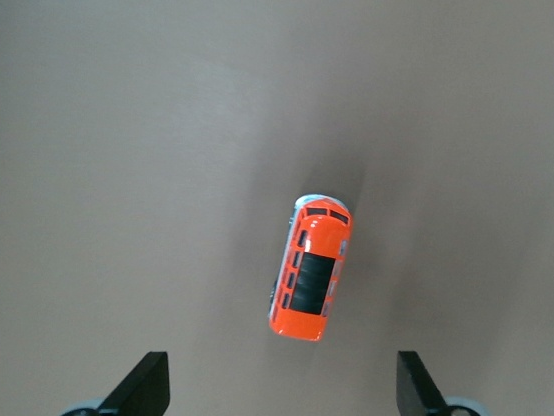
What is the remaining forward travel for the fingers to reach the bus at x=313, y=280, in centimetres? About 15.4 cm along the axis.
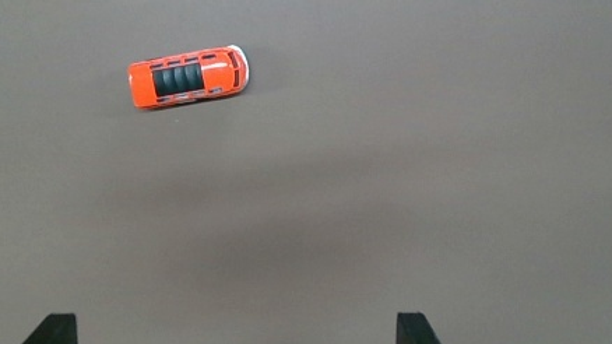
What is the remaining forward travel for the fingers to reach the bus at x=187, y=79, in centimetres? About 39.9 cm along the axis.
